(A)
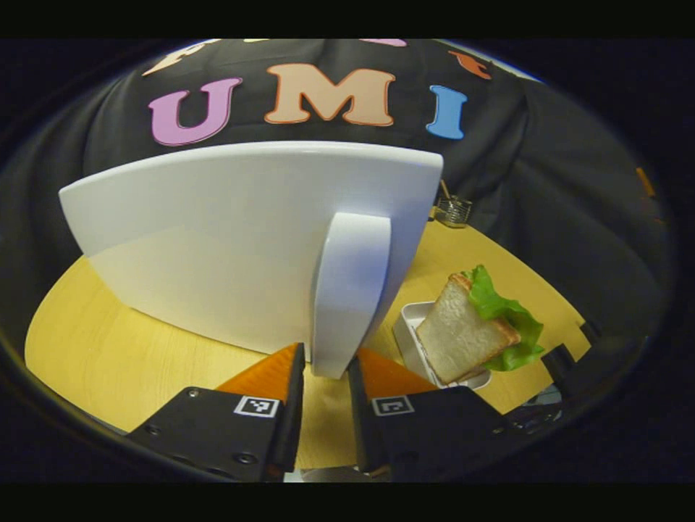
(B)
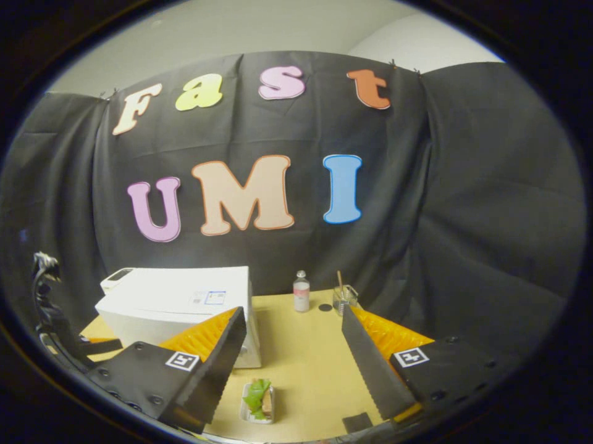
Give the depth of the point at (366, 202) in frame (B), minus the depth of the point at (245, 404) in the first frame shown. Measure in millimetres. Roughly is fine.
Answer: 714
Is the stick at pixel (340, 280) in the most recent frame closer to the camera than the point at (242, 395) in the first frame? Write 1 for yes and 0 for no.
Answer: 0
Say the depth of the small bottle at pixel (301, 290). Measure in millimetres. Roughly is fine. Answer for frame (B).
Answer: 682
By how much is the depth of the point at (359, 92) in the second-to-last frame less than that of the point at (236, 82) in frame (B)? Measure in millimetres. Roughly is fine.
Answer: 101
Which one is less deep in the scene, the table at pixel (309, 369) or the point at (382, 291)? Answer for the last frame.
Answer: table at pixel (309, 369)
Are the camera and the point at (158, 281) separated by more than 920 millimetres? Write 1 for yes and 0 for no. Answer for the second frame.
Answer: 0
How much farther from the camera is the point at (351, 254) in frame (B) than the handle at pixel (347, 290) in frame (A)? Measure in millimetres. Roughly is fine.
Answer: 736
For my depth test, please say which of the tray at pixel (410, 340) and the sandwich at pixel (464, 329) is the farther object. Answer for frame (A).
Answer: tray
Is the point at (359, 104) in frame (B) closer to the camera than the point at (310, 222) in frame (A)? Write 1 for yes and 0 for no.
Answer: 0
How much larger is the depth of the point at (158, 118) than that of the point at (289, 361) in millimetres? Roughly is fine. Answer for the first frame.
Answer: 263
